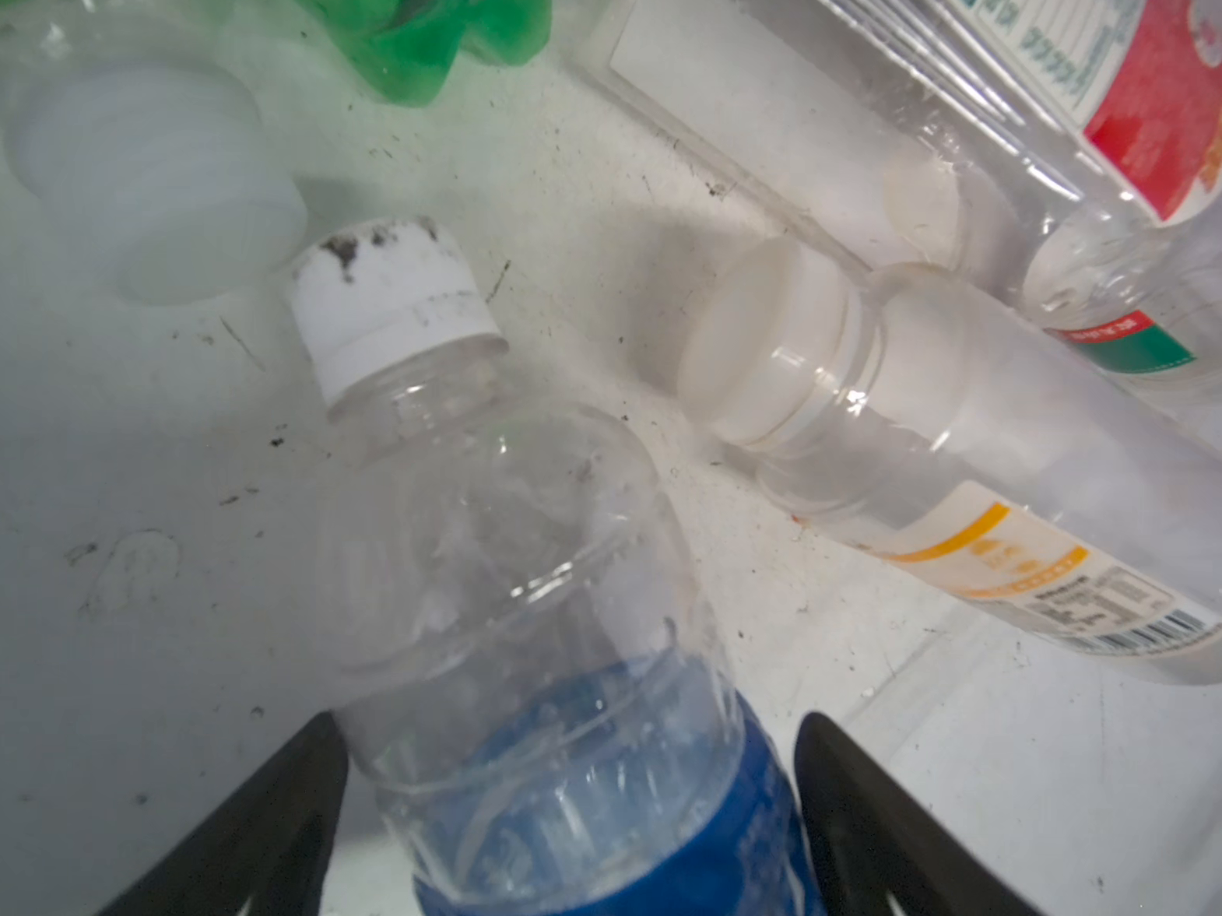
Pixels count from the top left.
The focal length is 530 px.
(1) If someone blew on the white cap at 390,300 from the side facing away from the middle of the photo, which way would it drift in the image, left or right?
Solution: right
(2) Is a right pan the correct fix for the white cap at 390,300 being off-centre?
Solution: no
